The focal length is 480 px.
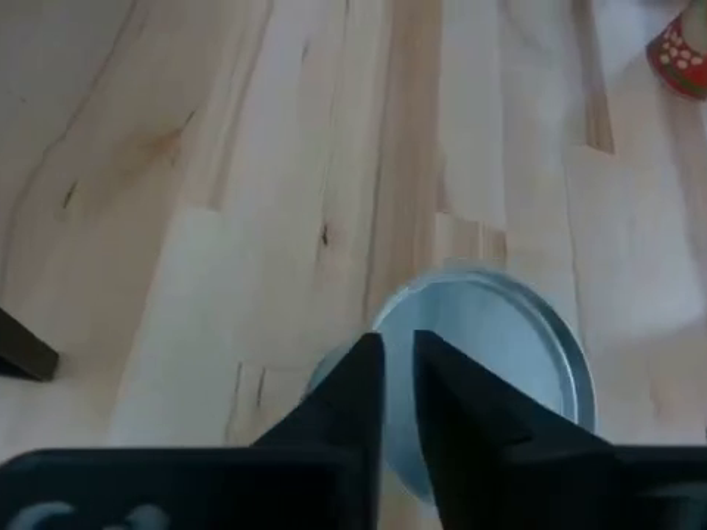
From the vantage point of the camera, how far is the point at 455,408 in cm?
7.3

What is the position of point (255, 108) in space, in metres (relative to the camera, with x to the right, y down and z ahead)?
(-0.050, -0.079, 0.242)

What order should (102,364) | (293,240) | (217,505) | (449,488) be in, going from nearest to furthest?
(217,505) → (449,488) → (102,364) → (293,240)

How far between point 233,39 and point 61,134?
101mm

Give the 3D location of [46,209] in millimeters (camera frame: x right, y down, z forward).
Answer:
(-128, -23, 197)

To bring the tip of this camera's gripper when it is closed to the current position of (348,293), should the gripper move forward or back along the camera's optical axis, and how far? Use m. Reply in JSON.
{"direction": "forward", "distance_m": 0.110}

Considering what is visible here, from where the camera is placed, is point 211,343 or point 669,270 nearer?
point 211,343

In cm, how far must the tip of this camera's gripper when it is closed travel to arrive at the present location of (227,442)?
10.7

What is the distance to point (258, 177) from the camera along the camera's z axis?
0.751ft

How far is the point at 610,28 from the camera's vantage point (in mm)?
350

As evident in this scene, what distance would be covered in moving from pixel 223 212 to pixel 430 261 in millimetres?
102

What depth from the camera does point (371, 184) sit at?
0.24 meters

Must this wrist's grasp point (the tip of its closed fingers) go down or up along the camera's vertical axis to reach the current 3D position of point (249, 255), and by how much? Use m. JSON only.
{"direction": "up", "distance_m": 0.025}

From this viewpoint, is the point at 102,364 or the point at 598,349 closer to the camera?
the point at 102,364

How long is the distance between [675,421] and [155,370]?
252mm

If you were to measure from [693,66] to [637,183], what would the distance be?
12.0 centimetres

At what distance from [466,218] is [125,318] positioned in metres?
0.17

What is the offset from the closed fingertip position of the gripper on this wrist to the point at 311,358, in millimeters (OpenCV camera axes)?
(-28, 20, 95)

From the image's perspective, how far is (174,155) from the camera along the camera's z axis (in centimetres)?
22.2

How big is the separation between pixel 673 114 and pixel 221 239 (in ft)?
1.06

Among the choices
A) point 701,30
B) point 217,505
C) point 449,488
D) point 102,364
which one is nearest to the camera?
point 217,505

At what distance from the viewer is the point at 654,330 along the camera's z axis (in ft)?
0.85

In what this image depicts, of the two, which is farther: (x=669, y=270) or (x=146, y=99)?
(x=669, y=270)

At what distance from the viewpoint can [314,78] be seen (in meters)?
0.26

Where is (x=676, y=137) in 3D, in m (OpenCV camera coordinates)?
(0.221, -0.087, 0.325)

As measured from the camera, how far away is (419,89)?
0.28 m

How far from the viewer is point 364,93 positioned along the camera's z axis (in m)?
0.27
